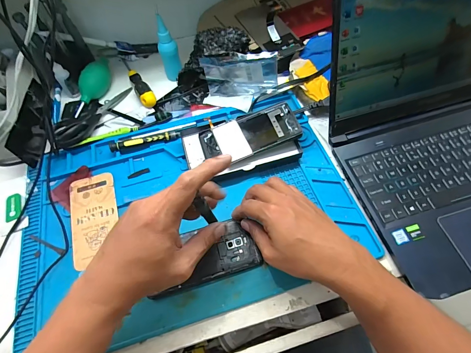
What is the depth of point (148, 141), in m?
0.461
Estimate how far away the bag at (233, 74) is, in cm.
48.7
